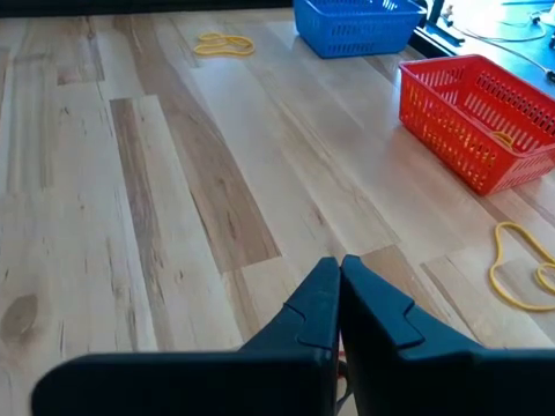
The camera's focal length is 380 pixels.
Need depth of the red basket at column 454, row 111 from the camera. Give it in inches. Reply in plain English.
Measured from the camera, the red basket at column 454, row 111 is 12.4 inches away.

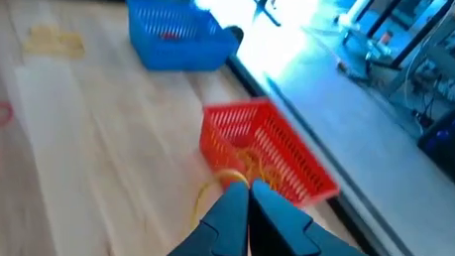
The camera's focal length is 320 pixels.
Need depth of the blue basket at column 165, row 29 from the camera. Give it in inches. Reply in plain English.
Measured from the camera, the blue basket at column 165, row 29 is 21.3 inches away.

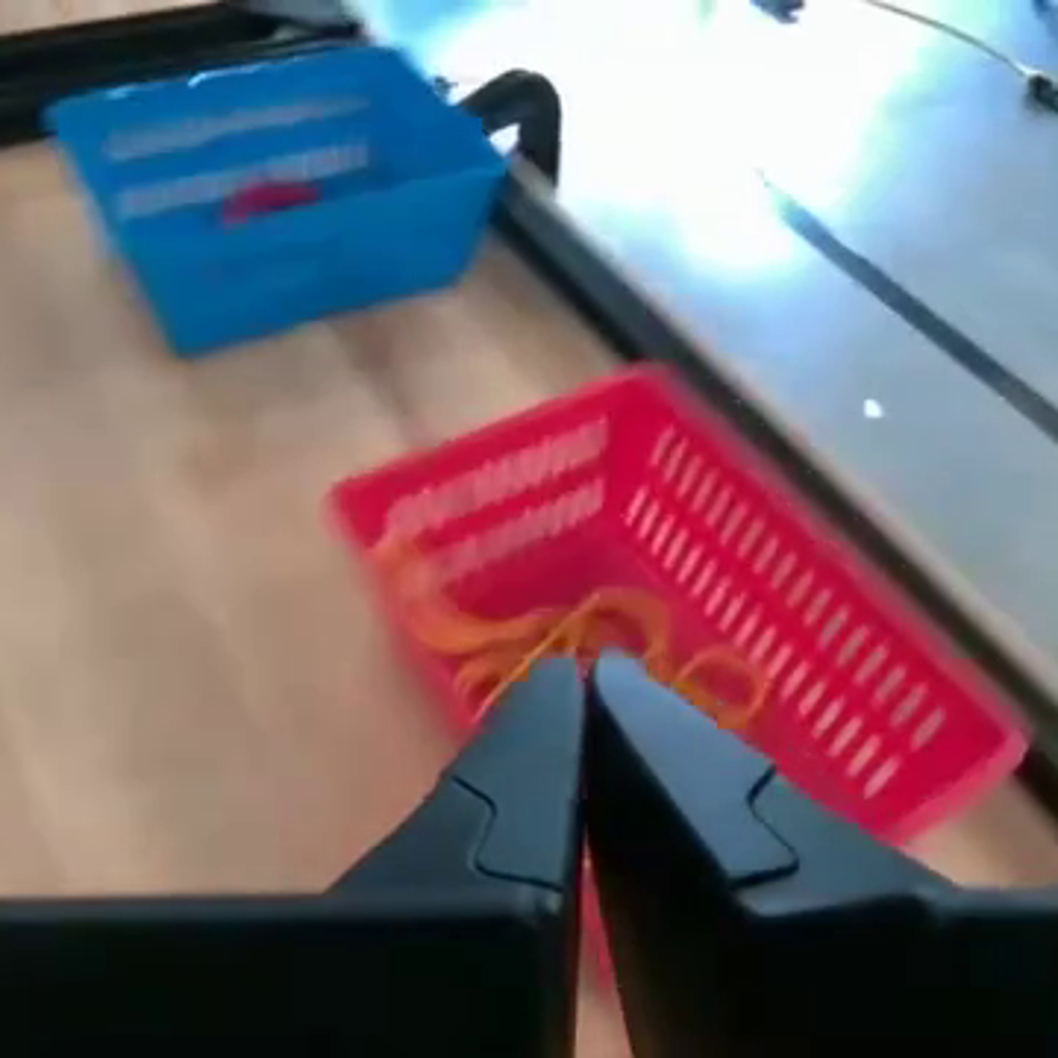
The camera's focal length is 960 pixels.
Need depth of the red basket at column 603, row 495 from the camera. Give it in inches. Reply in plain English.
Measured from the camera, the red basket at column 603, row 495 is 12.5 inches away.

